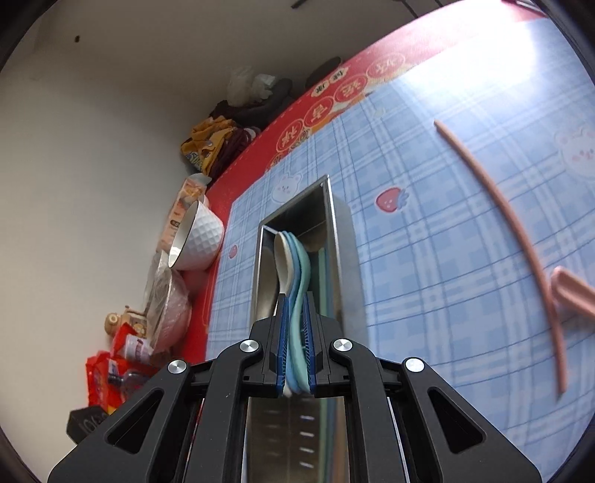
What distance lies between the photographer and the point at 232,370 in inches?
2.60

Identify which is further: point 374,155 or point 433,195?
point 374,155

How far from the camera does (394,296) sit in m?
0.145

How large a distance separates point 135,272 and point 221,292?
1.600ft

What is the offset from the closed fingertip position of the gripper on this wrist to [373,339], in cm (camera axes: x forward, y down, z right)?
(1.5, 2.8, 5.4)

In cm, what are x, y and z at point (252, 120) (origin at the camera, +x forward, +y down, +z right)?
(83.9, -52.2, -17.1)

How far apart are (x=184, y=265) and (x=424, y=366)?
0.413m

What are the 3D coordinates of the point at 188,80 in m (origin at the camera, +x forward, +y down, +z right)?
(0.919, -0.915, -0.579)

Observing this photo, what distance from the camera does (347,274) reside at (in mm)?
153

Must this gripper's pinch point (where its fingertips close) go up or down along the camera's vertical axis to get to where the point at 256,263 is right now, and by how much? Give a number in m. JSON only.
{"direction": "up", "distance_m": 0.021}

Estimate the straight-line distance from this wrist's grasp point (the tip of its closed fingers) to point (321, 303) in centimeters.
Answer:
6.2

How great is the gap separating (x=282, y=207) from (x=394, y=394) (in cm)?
18.7

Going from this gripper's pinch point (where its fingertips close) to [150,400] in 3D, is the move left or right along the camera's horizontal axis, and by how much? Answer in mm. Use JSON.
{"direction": "left", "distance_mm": 47}

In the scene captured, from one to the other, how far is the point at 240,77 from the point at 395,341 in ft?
3.501

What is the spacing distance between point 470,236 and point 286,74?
1194mm

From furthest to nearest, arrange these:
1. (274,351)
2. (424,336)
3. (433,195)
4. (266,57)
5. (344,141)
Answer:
(266,57) → (344,141) → (433,195) → (424,336) → (274,351)

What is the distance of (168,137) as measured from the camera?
2.858 ft

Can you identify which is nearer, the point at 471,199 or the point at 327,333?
the point at 327,333

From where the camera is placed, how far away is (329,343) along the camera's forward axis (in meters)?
0.084

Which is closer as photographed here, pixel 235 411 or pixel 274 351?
pixel 235 411

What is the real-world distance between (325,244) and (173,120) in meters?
1.140

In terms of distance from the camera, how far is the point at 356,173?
22.1cm

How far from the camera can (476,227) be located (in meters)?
0.114

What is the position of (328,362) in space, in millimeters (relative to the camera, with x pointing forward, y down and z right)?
(75, 41, 12)

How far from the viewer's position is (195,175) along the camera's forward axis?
0.735m

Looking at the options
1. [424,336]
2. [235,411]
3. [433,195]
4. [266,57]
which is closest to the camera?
[235,411]

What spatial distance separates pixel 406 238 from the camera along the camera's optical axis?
15.4cm
